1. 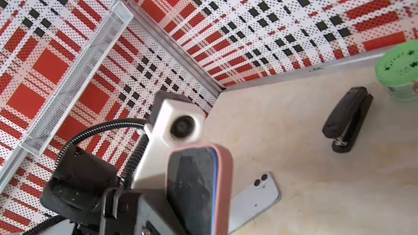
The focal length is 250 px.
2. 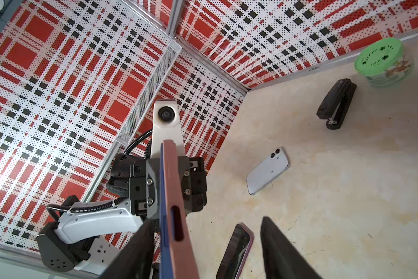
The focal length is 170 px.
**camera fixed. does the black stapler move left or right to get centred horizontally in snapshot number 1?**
left

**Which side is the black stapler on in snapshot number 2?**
right

